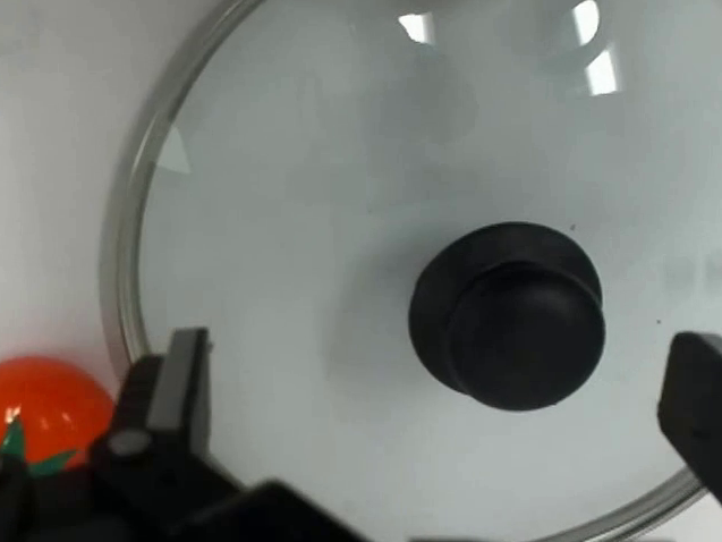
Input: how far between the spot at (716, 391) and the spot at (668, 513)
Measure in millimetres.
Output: 237mm
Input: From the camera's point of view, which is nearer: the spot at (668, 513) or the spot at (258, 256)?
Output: the spot at (258, 256)
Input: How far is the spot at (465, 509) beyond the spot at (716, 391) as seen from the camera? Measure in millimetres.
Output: 200mm
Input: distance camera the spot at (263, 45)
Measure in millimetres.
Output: 269mm
